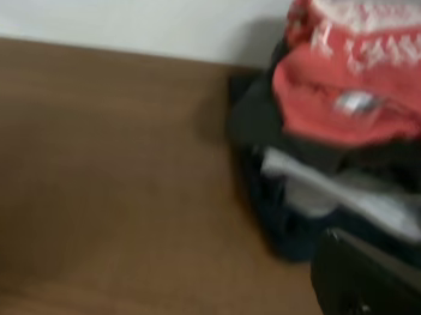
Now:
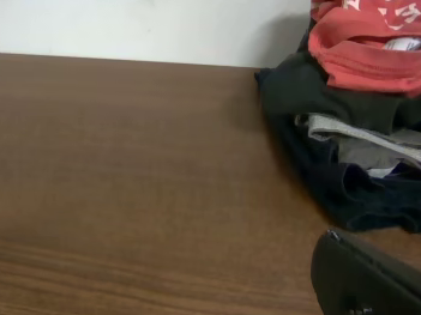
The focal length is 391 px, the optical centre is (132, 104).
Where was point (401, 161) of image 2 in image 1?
[339, 203]
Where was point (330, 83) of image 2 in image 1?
[286, 127]
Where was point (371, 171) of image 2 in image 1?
[311, 212]
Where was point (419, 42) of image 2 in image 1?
[370, 99]
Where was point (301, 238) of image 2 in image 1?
[242, 268]
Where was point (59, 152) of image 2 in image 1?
[33, 164]
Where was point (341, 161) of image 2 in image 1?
[287, 200]
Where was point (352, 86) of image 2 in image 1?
[304, 133]
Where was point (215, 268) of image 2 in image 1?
[163, 297]
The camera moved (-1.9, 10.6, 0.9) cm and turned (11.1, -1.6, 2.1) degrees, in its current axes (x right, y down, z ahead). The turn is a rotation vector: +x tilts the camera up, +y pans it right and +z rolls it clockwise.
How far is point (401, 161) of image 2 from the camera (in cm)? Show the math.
Match in image 1: (339, 203)
Lens distortion: small
Corrected for the turn = (339, 203) rotated by (-11.1, 1.6, -2.1) degrees = (374, 282)
Disparity in y = 282 − 161 = 121 px
Pixels from centre = 282 − 104 = 178 px
Depth = (focal length × move down − pixels from centre × move ahead) / disparity = (391 × 10.6 − 178 × 0.9) / 121 = (4144.6 − 160.2) / 121 = 3984.4 / 121 = 32.9 cm
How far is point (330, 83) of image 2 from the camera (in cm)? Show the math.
Match in image 1: (286, 127)
Lens distortion: small
Corrected for the turn = (286, 127) rotated by (-11.1, 1.6, -2.1) degrees = (306, 199)
Disparity in y = 199 − 83 = 116 px
Pixels from centre = 199 − 104 = 95 px
Depth = (focal length × move down − pixels from centre × move ahead) / disparity = (391 × 10.6 − 95 × 0.9) / 116 = (4144.6 − 85.5) / 116 = 4059.1 / 116 = 35.0 cm
